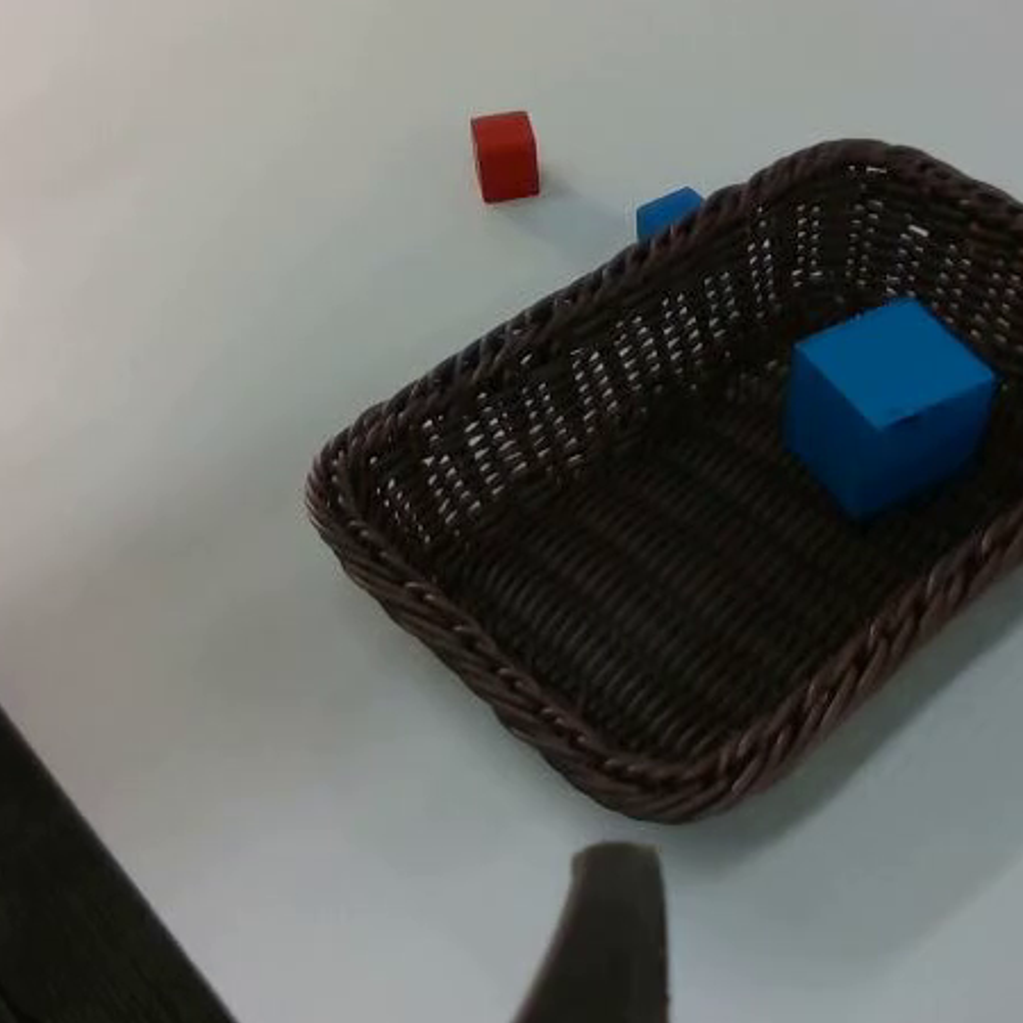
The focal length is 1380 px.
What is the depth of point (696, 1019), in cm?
40.4
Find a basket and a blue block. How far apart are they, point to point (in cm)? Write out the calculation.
Basket: pixel (578, 508), depth ~ 52.9 cm
Blue block: pixel (885, 412), depth ~ 47.0 cm
Gap in the image plane ~ 10.7 cm
Depth gap = 52.9 - 47.0 = 5.9 cm
Total distance = sqrt(gap in the image plane**2 + depth gap**2) = sqrt(10.7**2 + 5.9**2) = 12.2 cm
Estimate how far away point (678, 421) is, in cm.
55.5
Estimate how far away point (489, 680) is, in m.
0.409
